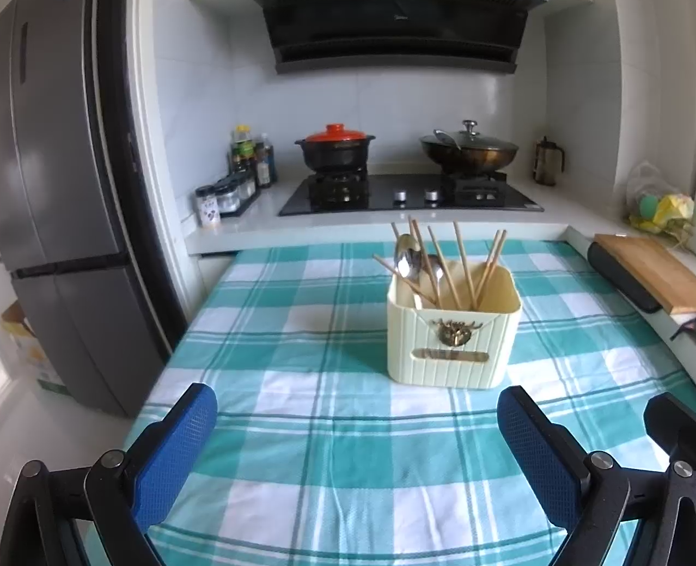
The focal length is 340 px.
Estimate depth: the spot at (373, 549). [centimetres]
24.4 centimetres.

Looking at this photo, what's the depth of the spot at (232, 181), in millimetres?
950 millimetres.

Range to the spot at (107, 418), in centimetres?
121.7 centimetres.

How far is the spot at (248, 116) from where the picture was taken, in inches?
46.7 inches.

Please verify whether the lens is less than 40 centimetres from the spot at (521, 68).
No.

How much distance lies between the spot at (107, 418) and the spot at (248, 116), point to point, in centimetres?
151.5 centimetres.

